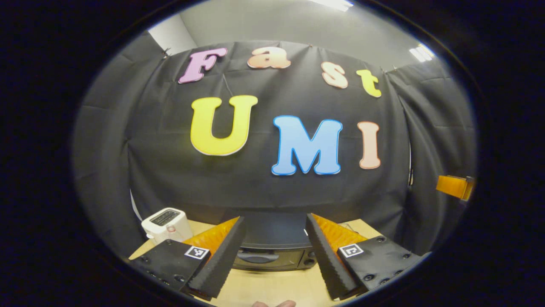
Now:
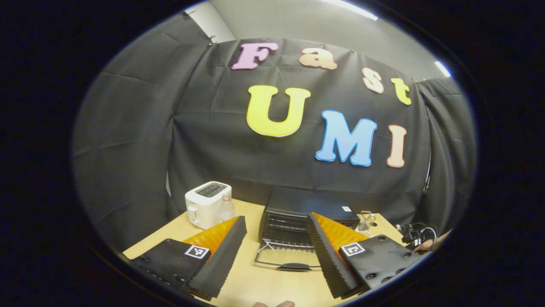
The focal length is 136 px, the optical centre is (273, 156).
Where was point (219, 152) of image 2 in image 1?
[172, 177]
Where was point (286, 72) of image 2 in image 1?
[232, 78]
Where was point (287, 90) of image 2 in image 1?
[231, 100]
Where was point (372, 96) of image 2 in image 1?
[334, 92]
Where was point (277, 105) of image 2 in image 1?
[222, 118]
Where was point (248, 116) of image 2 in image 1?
[192, 135]
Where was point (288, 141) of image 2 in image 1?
[239, 158]
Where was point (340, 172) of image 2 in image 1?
[304, 185]
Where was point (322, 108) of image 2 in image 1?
[274, 114]
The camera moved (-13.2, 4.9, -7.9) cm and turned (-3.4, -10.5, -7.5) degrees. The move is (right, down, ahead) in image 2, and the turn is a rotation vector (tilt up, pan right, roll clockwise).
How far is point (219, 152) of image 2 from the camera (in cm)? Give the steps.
In image 1: (172, 177)
Lens distortion: too large to triangulate
Depth by eye ≈ 76.4 cm
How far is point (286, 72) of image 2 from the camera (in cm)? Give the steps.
In image 1: (232, 78)
Lens distortion: too large to triangulate
Depth by eye ≈ 69.9 cm
